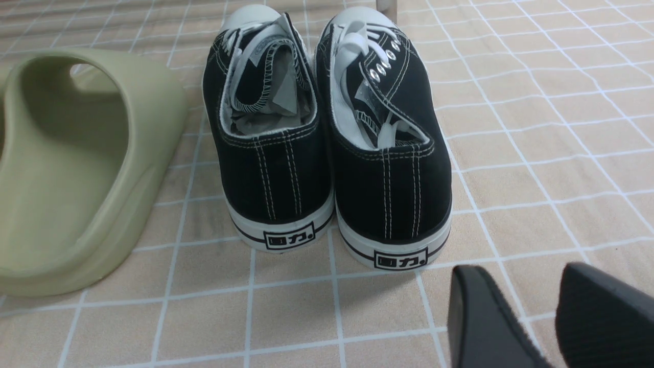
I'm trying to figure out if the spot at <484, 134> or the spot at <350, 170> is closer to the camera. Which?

the spot at <350, 170>

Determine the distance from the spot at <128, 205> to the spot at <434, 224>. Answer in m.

~0.179 meters

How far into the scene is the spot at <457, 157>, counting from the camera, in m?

~0.332 meters

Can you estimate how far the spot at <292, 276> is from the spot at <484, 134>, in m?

~0.183 meters

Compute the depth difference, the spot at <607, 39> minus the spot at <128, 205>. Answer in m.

~0.155 meters

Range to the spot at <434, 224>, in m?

~0.237 meters

